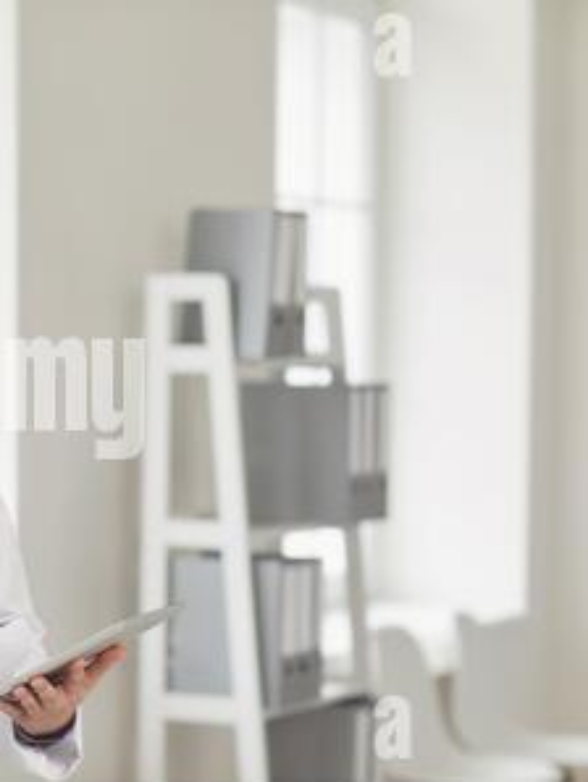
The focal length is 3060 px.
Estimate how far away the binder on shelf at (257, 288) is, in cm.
603.0
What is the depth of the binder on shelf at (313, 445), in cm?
618.4
